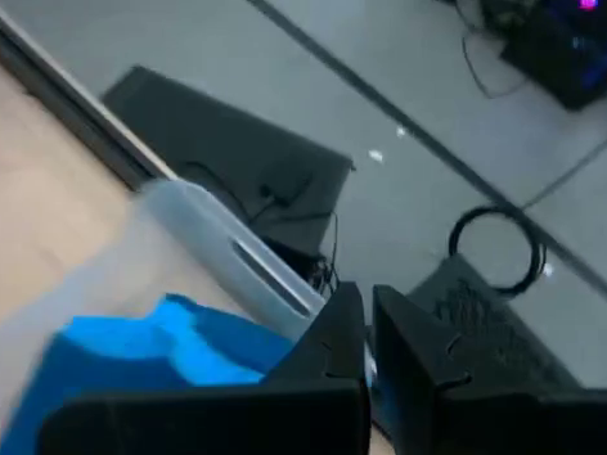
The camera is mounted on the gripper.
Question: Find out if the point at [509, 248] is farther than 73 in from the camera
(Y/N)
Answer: N

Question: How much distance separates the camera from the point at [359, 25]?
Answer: 180.1 cm from the camera.

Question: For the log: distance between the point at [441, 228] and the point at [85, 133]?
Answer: Roughly 123.0 cm in a straight line.

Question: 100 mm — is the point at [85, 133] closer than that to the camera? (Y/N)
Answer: N

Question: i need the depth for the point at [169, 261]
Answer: It's roughly 27.4 cm from the lens.

